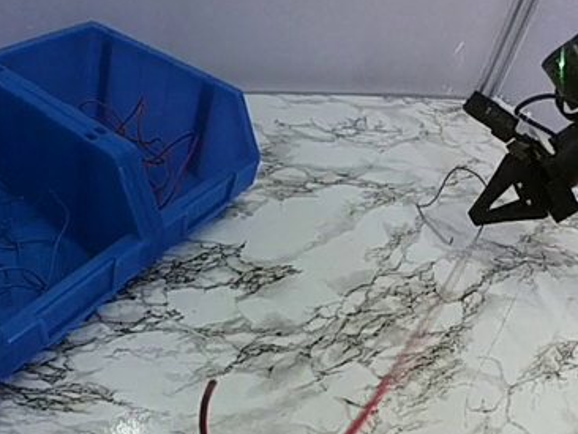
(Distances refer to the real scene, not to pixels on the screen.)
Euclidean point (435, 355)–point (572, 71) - 31 centimetres
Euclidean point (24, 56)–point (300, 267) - 33 centimetres
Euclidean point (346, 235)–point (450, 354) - 16 centimetres
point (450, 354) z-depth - 44 centimetres
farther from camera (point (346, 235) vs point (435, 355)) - point (346, 235)
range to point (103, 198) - 38 centimetres
